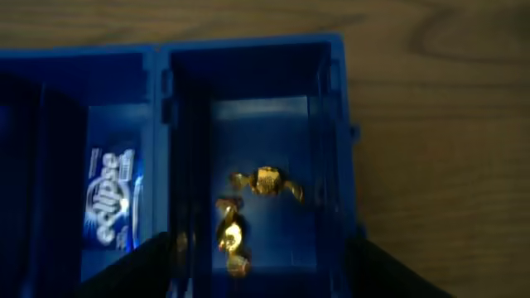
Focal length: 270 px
Pulling the blue pack toward the side edge of the photo it's closest to: left or right?
a) left
b) right
a) left
Where would the blue pack land, bottom or top, once the image is given a quarter-turn clockwise?
a) top
b) bottom
a) top
